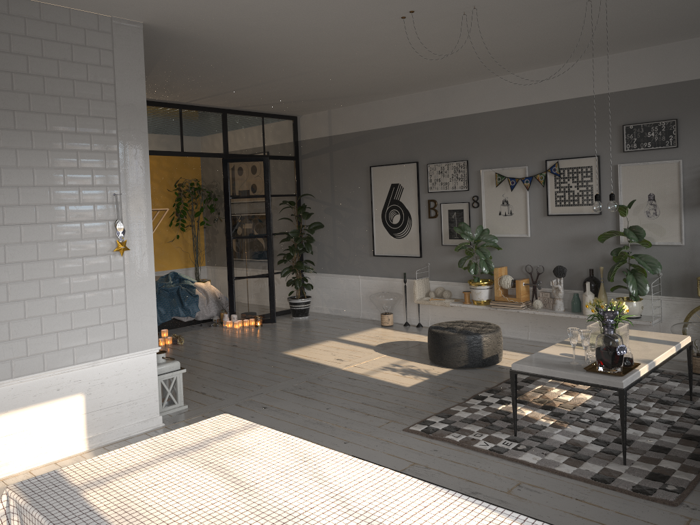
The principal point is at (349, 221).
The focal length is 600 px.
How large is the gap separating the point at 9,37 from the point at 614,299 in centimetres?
572

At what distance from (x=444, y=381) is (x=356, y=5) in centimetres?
324

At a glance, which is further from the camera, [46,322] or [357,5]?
[357,5]

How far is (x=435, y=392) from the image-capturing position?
505 cm

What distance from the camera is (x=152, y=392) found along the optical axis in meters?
4.49

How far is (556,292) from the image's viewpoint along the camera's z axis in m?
6.37

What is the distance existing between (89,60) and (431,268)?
4.85 m

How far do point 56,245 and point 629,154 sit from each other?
17.0 ft

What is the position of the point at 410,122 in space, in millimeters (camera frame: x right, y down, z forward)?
(783, -1284, 7830)

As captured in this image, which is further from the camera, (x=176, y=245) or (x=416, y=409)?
(x=176, y=245)

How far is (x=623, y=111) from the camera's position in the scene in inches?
237

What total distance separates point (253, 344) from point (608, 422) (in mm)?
4171

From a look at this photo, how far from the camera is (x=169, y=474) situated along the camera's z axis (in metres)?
1.87

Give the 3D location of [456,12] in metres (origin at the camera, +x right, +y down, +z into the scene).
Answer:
(0.79, -1.56, 4.52)

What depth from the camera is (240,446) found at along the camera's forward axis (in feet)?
6.78

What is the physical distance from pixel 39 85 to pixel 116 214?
38.6 inches

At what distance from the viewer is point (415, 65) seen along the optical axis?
6.18 metres

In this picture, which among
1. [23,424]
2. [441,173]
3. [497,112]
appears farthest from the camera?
[441,173]

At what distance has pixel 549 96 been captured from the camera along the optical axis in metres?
6.54

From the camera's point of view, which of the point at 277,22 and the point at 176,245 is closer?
the point at 277,22

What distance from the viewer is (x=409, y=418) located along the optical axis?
14.7 feet

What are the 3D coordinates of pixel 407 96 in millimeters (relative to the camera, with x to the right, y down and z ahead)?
(749, -1622, 7838)

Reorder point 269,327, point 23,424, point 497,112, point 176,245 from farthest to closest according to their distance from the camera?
point 176,245 → point 269,327 → point 497,112 → point 23,424
